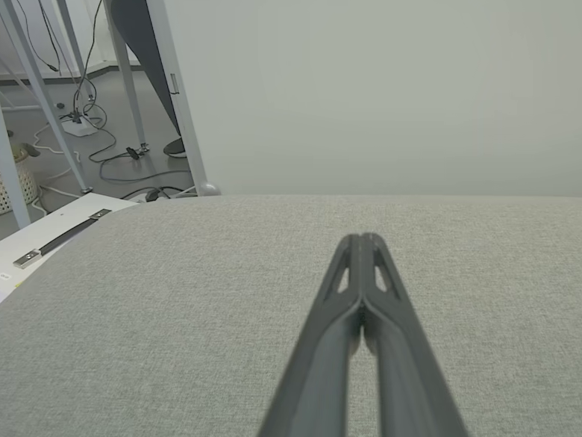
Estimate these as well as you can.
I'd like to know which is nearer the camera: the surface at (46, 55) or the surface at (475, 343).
the surface at (475, 343)
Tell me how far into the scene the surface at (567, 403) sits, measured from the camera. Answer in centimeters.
18.8cm
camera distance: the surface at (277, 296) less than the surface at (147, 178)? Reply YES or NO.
YES
